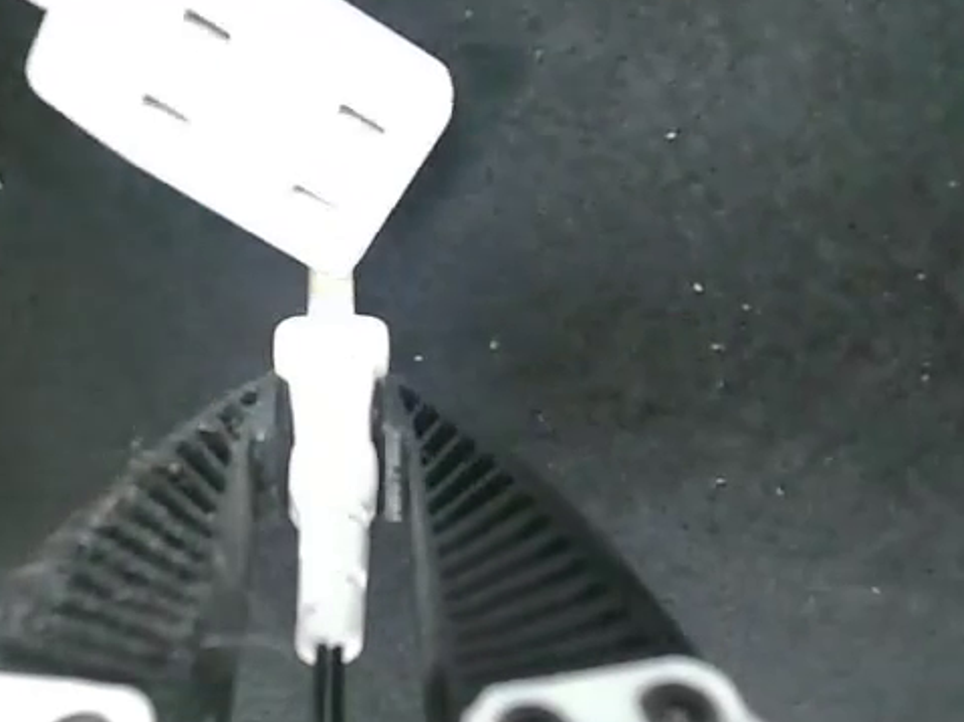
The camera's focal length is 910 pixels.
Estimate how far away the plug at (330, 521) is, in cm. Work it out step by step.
True size ≈ 4.6 cm
Edge pixels: (330, 297), (330, 646)
Size in pixels = 646 - 297 = 349 px
Distance from the camera = focal length × true size / size in pixels = 910 × 4.6 / 349 = 12.0 cm
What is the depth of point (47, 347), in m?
0.152
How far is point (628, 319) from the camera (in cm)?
14.4
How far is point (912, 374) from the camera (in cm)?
14.5
